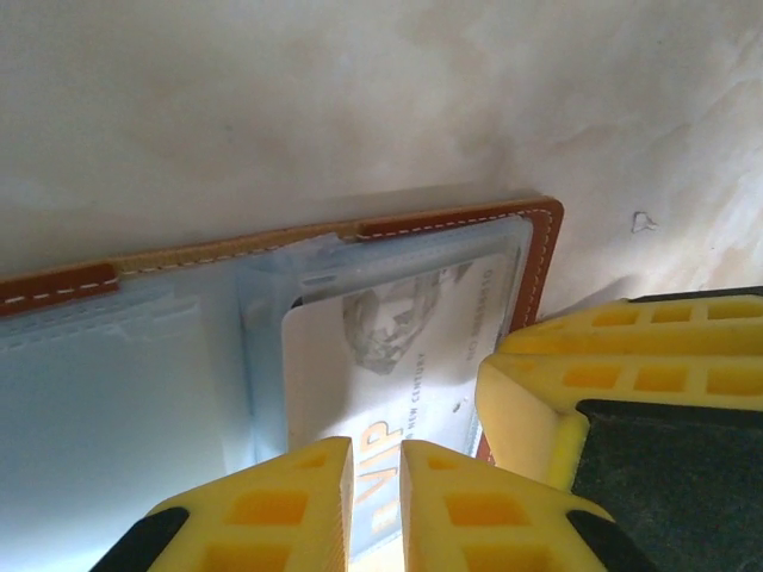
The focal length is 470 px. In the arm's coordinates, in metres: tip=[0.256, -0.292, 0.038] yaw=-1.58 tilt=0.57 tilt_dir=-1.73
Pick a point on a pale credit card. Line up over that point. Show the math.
Pale credit card: pixel (394, 358)
Going straight down, the gripper lands at: (351, 426)
Error right in the picture ~ 0.011 m
Error up in the picture ~ 0.014 m
Picture right, in the arm's axes = (cos(yaw), sin(yaw)) = (cos(-1.58), sin(-1.58)) = (-0.009, -1.000)
Picture up, in the arm's axes = (-sin(yaw), cos(yaw)) = (1.000, -0.009)
Move = error right * picture right + error up * picture up = 0.011 * (-0.009, -1.000) + 0.014 * (1.000, -0.009) = (0.014, -0.011) m
New position = tip + move = (0.256, -0.292) + (0.014, -0.011) = (0.270, -0.303) m
Distance to move = sqrt(0.014**2 + (-0.011)**2) = 0.018 m
Already lined up (within 0.02 m)? 0.018 < 0.02, so yes
